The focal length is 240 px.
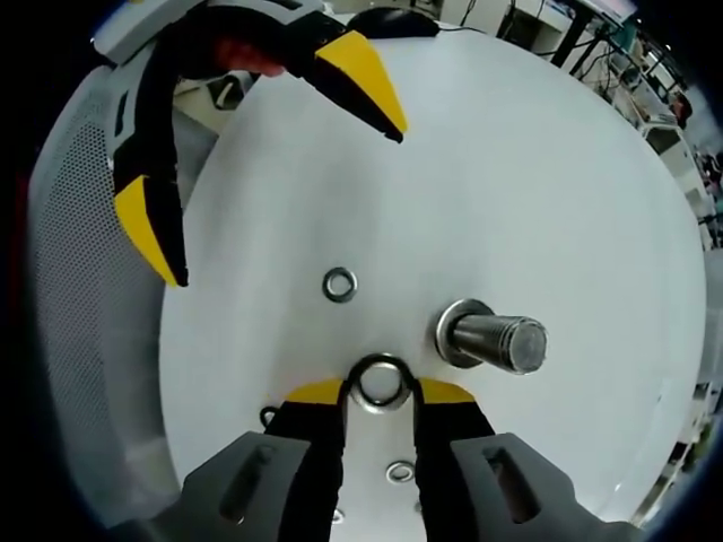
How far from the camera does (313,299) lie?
5.08 inches

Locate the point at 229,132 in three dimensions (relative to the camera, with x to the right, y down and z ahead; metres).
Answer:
(-0.119, -0.122, 0.151)

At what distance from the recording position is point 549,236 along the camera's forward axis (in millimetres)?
131

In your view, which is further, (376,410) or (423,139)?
(423,139)

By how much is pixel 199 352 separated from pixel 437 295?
15.7cm

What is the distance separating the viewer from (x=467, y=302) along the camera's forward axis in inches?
4.58

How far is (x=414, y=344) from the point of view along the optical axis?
0.12 m

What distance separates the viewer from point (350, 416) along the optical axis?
0.12 meters

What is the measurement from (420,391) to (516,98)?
26.0 cm

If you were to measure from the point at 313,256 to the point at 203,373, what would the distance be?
111 millimetres

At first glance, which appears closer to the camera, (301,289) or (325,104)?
(301,289)

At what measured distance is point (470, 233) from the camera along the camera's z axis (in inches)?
5.20

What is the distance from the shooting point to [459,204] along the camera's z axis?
0.14 m

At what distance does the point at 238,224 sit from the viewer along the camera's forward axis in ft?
0.45

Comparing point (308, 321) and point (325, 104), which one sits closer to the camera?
point (308, 321)

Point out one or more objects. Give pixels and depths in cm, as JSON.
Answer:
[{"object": "large washer", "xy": [381, 379], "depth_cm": 12.2}, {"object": "large bolt", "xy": [497, 339], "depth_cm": 6.9}]

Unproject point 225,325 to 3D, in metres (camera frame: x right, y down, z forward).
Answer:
(-0.090, 0.031, 0.128)

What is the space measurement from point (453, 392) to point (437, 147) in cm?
14.6
